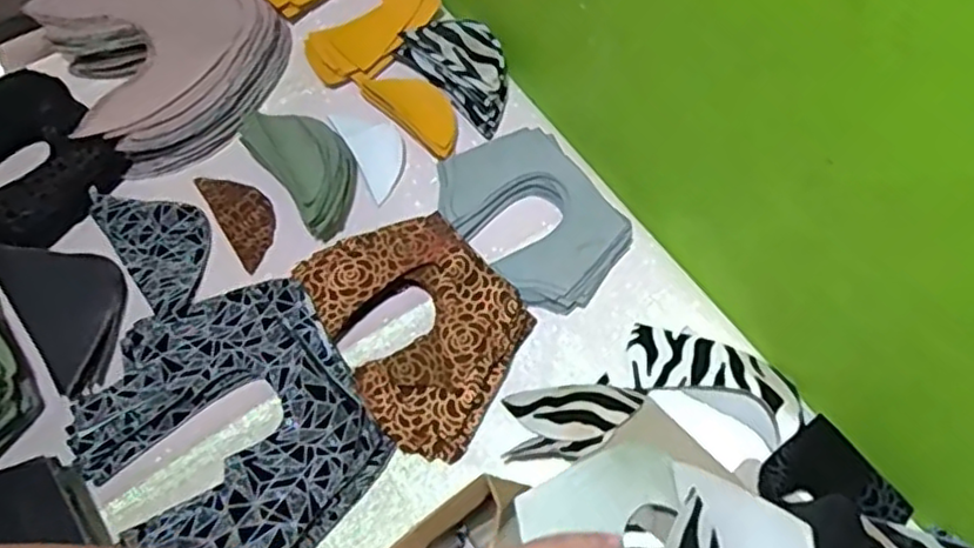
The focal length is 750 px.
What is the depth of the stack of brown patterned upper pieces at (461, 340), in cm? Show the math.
Edges: (324, 248), (459, 460)
Actual size ≈ 19.0 cm
Size in the image = √((459 - 324)² + (460 - 248)²) = 251 px
Depth = focal length × actual size / size in the image = 750 × 19.0 / 251 = 56.8 cm
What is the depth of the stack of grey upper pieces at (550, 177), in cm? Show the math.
Edges: (446, 159), (588, 304)
Actual size ≈ 16.7 cm
Size in the image = √((588 - 446)² + (304 - 159)²) = 203 px
Depth = focal length × actual size / size in the image = 750 × 16.7 / 203 = 61.7 cm
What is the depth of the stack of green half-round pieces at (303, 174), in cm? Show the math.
Edges: (253, 113), (342, 230)
Actual size ≈ 12.5 cm
Size in the image = √((342 - 253)² + (230 - 113)²) = 147 px
Depth = focal length × actual size / size in the image = 750 × 12.5 / 147 = 63.8 cm
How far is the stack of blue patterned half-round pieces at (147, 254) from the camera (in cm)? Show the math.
Edges: (157, 201), (158, 318)
Actual size ≈ 9.7 cm
Size in the image = √((158 - 157)² + (318 - 201)²) = 117 px
Depth = focal length × actual size / size in the image = 750 × 9.7 / 117 = 62.2 cm
